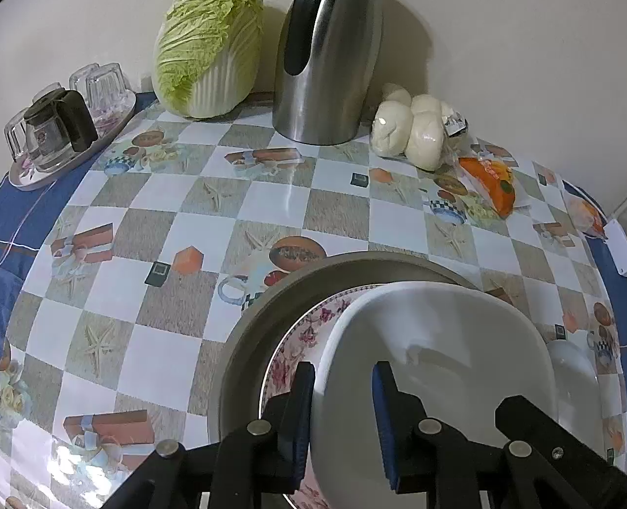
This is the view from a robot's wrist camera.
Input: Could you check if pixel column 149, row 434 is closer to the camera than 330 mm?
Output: yes
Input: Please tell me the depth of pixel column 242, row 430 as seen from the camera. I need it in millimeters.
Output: 74 mm
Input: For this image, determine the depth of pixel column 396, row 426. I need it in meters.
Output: 0.07 m
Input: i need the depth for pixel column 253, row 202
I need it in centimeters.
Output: 31 cm
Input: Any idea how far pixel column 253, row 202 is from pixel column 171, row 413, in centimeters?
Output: 22 cm
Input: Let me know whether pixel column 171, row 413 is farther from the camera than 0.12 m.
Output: yes
